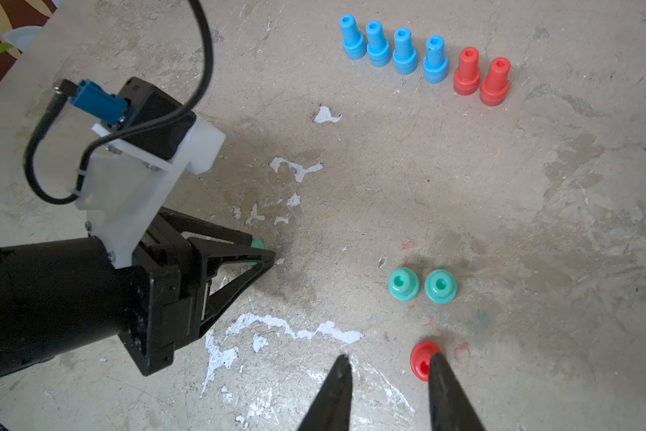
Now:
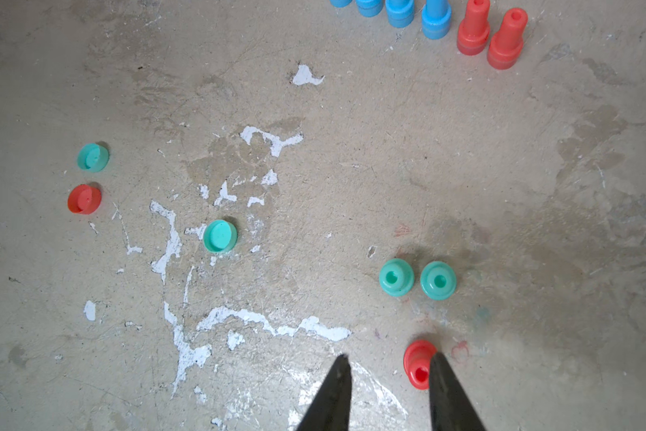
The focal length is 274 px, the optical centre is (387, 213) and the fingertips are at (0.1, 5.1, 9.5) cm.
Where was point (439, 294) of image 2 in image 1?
[440, 296]
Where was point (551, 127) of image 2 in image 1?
[537, 153]
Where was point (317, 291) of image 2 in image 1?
[333, 298]
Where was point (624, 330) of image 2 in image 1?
[613, 331]
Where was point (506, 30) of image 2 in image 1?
[493, 75]
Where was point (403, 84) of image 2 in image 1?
[408, 120]
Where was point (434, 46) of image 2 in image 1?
[434, 88]
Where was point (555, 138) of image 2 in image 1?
[541, 162]
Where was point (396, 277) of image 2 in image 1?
[403, 283]
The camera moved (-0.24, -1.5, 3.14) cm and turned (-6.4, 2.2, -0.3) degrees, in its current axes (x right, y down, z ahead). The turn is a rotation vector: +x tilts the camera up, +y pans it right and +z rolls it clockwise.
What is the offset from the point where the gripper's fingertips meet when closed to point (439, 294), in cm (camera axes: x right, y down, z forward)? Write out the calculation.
Match in image 1: (440, 296)
Lens distortion: small
Corrected for the turn = (440, 296) rotated by (6.4, -2.2, 0.3) degrees = (428, 263)
Parallax in y = 263 - 294 = -31 px
Pixels from centre = 263 - 213 = 50 px
Depth = (focal length * move down - pixels from centre * move ahead) / parallax = (274 * (-1.5) - 50 * 3.14) / (-31) = (-411 - 157) / (-31) = -568 / (-31) = 18.3 cm
Right of the camera ≈ 3.5 cm
Down from the camera ≈ 5.0 cm
Offset = (right, down, depth) - fingertips = (3.5, 5.0, 18.3) - (0.1, 5.1, 9.5) = (3.4, -0.1, 8.8) cm
Would closing now pinch that exact spot? no
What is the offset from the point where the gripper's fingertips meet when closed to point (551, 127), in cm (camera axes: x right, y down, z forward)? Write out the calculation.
Match in image 1: (537, 153)
Lens distortion: small
Corrected for the turn = (537, 153) rotated by (6.4, -2.2, 0.3) degrees = (528, 122)
Parallax in x = 528 - 551 = -23 px
Pixels from centre = 528 - 387 = 141 px
Depth = (focal length * move right - pixels from centre * move ahead) / parallax = (274 * (-0.24) - 141 * 3.14) / (-23) = (-65.76 - 442.74) / (-23) = -508.5 / (-23) = 22.1 cm
Right of the camera ≈ 13.2 cm
Down from the camera ≈ -6.5 cm
Offset = (right, down, depth) - fingertips = (13.2, -6.5, 22.1) - (0.1, 5.1, 9.5) = (13.1, -11.6, 12.6) cm
Would closing now pinch that exact spot? no
